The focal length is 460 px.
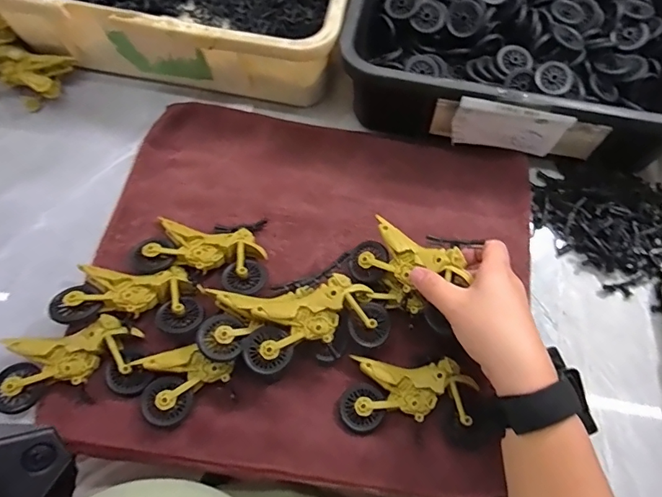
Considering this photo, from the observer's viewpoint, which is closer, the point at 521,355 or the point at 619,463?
the point at 521,355

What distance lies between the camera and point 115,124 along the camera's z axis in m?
0.513

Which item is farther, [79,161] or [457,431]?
[79,161]

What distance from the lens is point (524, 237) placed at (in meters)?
0.432

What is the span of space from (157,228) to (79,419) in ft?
0.563

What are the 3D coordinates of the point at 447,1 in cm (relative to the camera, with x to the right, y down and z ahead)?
(12.9, -26.9, 49.2)

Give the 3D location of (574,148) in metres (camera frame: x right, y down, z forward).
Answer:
(0.254, -0.103, 0.450)

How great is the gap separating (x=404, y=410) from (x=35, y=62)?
0.493 metres

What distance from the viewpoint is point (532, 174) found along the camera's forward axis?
18.61 inches

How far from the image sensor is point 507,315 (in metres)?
0.308

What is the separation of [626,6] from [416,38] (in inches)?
9.38

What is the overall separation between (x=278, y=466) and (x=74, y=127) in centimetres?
40.3

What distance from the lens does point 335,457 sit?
360 millimetres

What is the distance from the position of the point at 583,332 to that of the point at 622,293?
59 millimetres

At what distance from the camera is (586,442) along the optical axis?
0.268 m

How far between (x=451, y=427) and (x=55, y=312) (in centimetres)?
33.2

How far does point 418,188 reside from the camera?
45.8 cm

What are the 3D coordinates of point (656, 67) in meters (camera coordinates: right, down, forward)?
(0.363, -0.201, 0.473)

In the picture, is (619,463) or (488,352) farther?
(619,463)

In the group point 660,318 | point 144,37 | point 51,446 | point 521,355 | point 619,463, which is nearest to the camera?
point 51,446

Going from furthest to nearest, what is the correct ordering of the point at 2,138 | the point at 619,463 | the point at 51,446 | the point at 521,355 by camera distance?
the point at 2,138, the point at 619,463, the point at 521,355, the point at 51,446

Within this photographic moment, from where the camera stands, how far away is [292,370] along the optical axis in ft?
1.302

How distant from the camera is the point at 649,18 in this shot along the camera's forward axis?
475mm
